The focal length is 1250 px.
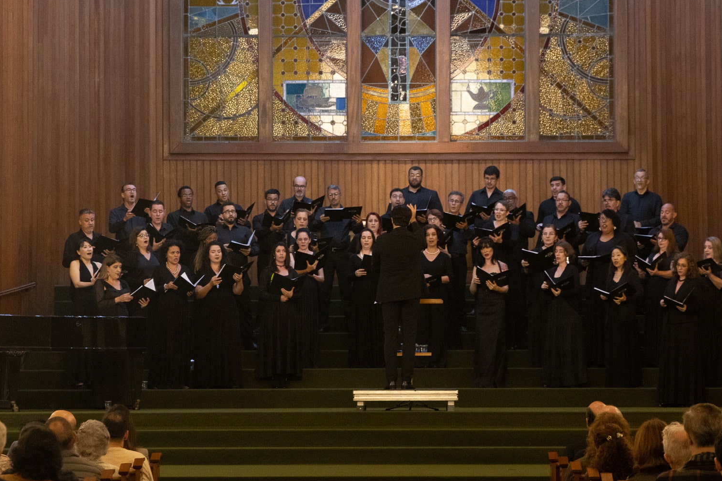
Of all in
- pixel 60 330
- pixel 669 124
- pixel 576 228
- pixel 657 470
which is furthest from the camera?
pixel 669 124

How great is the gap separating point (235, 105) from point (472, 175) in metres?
2.78

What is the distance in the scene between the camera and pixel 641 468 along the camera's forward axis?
5276mm

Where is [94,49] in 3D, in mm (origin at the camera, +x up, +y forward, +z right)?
(2005, 13175, -2793)

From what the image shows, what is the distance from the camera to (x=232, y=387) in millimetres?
9859

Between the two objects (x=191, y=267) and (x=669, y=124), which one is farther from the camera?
(x=669, y=124)

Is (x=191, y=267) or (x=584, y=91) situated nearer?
(x=191, y=267)

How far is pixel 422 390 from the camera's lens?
9060mm

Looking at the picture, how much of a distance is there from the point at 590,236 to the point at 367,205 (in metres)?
3.76

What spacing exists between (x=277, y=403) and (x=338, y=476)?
5.94 ft

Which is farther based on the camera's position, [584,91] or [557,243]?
[584,91]

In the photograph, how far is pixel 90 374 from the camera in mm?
9525

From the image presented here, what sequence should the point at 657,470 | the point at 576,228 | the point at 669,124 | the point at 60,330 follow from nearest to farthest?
1. the point at 657,470
2. the point at 60,330
3. the point at 576,228
4. the point at 669,124

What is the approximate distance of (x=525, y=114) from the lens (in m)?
13.9

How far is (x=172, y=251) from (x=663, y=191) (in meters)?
5.95

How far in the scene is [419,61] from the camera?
1405 cm

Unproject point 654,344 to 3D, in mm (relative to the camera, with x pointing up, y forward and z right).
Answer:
(-833, 9946, 2348)

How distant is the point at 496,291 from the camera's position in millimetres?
9719

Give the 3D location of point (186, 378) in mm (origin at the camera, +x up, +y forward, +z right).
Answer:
(-1093, 9939, -1387)

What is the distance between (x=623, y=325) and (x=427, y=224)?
6.36ft

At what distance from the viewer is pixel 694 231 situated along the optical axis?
1287cm

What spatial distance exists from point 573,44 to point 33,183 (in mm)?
6047

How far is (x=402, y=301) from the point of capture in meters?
9.17
